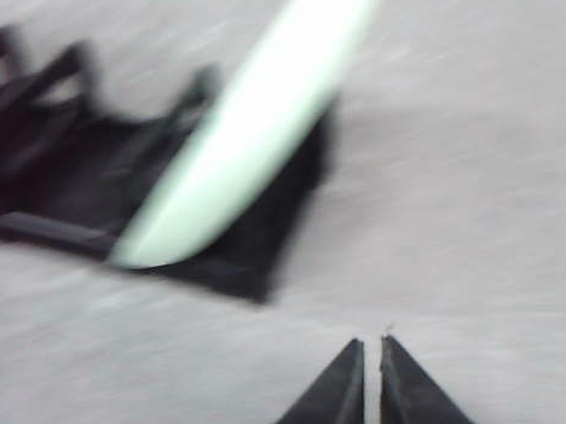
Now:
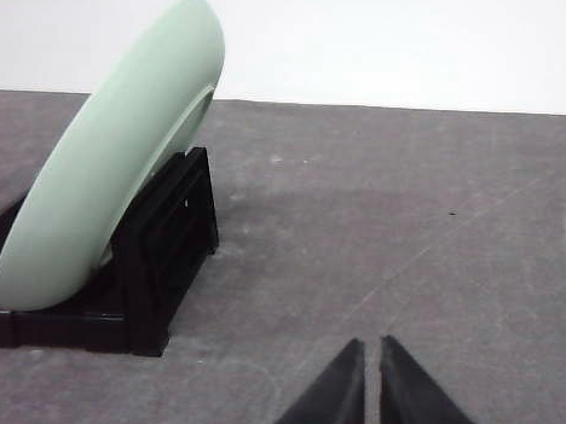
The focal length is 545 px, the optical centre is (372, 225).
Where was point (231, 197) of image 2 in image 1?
[346, 107]
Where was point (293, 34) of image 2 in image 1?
out of view
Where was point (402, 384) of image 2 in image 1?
on the gripper
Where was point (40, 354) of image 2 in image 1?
[167, 287]
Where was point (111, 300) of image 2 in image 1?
[230, 251]
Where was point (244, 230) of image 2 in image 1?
[361, 155]
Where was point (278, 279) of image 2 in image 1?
[391, 229]
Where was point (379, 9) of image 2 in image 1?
out of view
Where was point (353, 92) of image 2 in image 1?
out of view
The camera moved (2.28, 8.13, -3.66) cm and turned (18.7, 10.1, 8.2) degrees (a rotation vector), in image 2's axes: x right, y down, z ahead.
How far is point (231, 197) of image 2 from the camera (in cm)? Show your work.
In image 1: (346, 107)
Lens distortion: small
Corrected for the turn = (346, 107) rotated by (-18.7, -10.1, -8.2) degrees = (244, 298)
Disparity in y = 298 - 197 = 101 px
Pixels from centre = 298 - 225 = 73 px
Depth = (focal length * move down - pixels from centre * move ahead) / disparity = (545 * 8.13 - 73 * (-3.66)) / 101 = (4430.85 - (-267.18)) / 101 = 4698.03 / 101 = 46.5 cm
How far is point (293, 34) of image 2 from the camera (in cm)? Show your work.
In image 1: out of view, so can't triangulate
Estimated depth: about 66.7 cm
